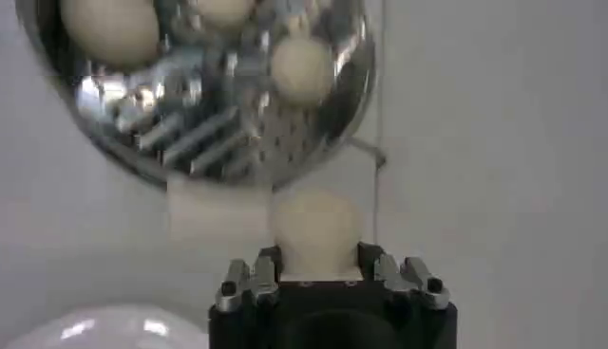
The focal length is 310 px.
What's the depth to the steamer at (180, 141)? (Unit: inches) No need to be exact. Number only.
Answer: 12
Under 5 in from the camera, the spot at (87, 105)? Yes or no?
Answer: No
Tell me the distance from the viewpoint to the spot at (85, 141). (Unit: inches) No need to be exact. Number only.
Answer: 16
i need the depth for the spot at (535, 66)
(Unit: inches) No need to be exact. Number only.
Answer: 30
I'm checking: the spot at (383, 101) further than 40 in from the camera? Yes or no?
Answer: No
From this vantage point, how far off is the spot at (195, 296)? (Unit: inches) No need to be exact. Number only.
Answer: 16
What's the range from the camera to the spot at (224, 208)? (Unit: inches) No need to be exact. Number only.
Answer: 10
